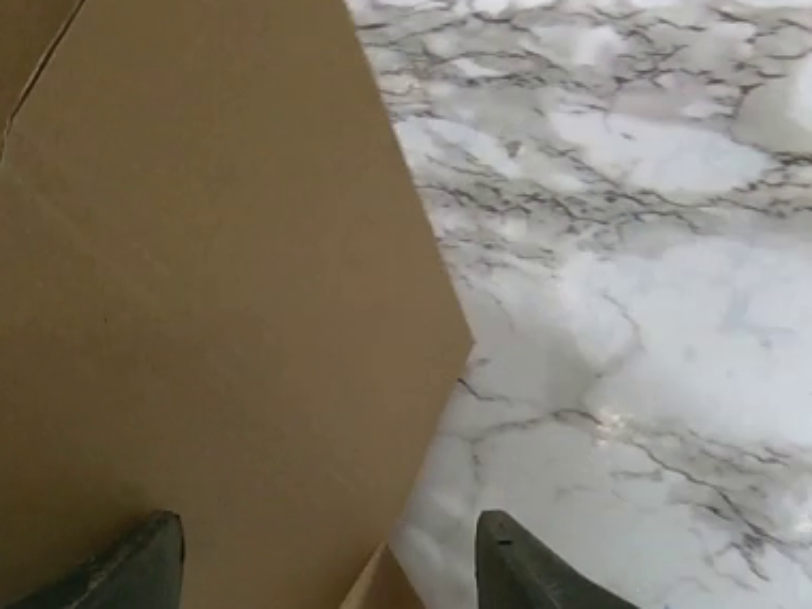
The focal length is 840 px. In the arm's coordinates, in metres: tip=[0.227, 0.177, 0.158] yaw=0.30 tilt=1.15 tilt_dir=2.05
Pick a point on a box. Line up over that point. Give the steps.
Box: at (152, 285)
Going straight down, the gripper lands at: (506, 571)
Offset right in the image: about -0.014 m
Offset up in the image: about 0.035 m
Image right, in the arm's axes = (cos(yaw), sin(yaw)) = (cos(0.30), sin(0.30)) = (0.955, 0.296)
Image up, in the arm's axes = (-sin(yaw), cos(yaw)) = (-0.296, 0.955)
Move = offset right * image right + offset up * image up = -0.014 * (0.955, 0.296) + 0.035 * (-0.296, 0.955) = (-0.024, 0.029) m
Target = tip + move = (0.227, 0.177) + (-0.024, 0.029) = (0.203, 0.206) m
Length of the move = sqrt((-0.024)^2 + 0.029^2) = 0.038 m
Already lined up (within 0.02 m)? 0.038 >= 0.02, so no
